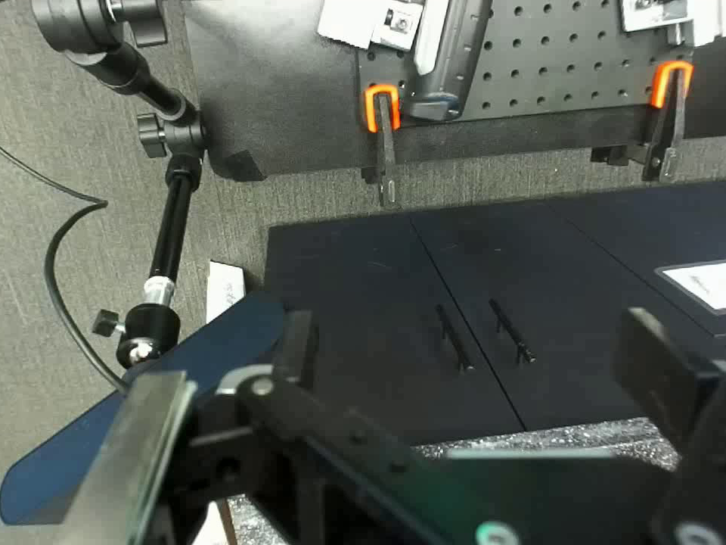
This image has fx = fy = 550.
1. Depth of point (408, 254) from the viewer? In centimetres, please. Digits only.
112.2
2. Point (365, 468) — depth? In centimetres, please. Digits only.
8.4
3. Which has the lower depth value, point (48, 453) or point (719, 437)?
point (719, 437)
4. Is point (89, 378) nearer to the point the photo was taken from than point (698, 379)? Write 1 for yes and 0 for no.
0
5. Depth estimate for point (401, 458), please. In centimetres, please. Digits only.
8.7
